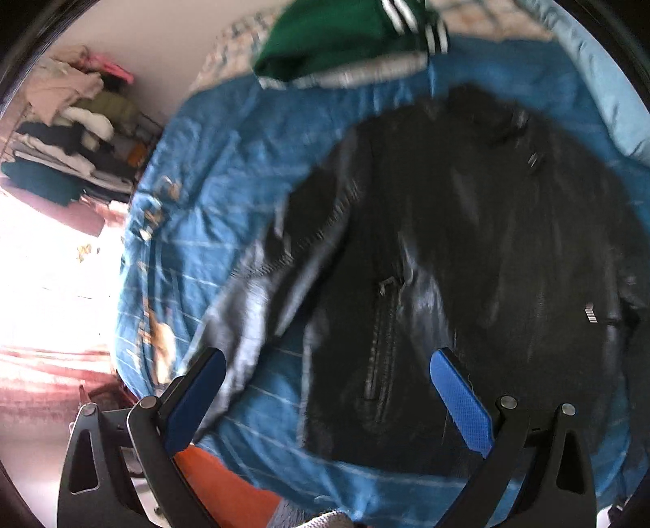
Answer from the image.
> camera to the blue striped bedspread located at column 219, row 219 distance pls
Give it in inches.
15.7
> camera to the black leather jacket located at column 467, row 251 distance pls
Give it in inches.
9.6
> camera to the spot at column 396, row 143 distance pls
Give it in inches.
11.1
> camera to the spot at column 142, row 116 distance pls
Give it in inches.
47.8
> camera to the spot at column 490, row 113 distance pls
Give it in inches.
9.5
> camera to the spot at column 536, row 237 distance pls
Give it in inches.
8.4
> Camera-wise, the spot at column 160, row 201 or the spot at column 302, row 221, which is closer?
spot at column 302, row 221
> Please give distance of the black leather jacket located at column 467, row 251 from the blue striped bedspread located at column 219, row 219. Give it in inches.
15.0
